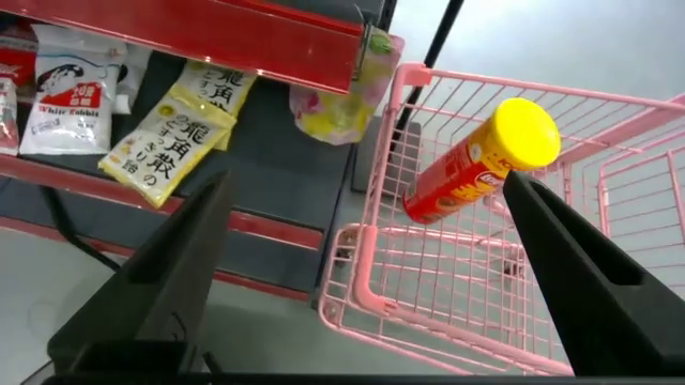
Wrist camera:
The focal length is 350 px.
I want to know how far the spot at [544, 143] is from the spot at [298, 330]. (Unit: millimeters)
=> Approximately 855 mm.
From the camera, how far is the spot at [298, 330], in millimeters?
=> The depth is 989 mm.
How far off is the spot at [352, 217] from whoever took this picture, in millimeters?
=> The camera is 1131 mm from the spot at [352, 217].
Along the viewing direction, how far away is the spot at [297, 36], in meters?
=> The spot at [297, 36] sits about 0.191 m away.
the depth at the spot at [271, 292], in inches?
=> Close to 37.0 in.
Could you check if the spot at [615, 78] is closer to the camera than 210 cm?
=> Yep.
